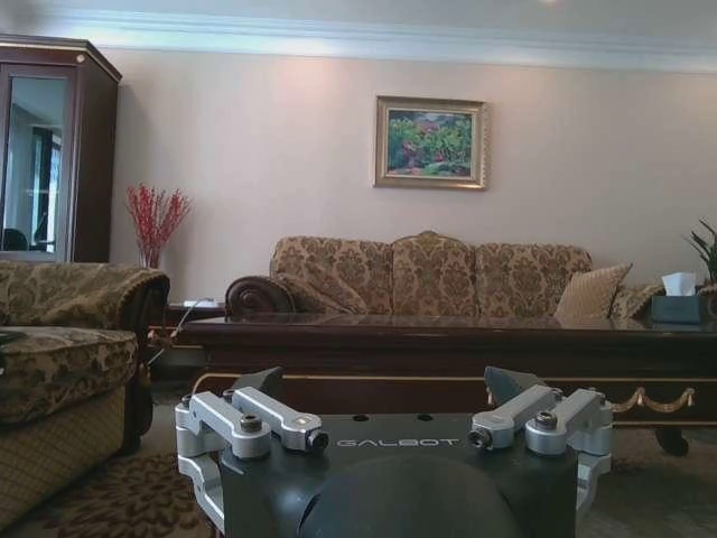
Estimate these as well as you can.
[request] How far is pixel x=129, y=500 located from pixel x=550, y=202?
1. 3.06m
2. 1.16m
3. 4.95m
4. 1.89m
[reply] 1
[request] Can you tell me which is farther away, pixel x=101, y=170 or pixel x=129, y=500?
1. pixel x=129, y=500
2. pixel x=101, y=170
[reply] 2
[request] distance camera pixel x=550, y=202
1. 1.67m
2. 3.20m
3. 0.87m
4. 6.12m
[reply] 2
[request] Depth to pixel x=406, y=182, please.
1. 4.62m
2. 3.15m
[reply] 2
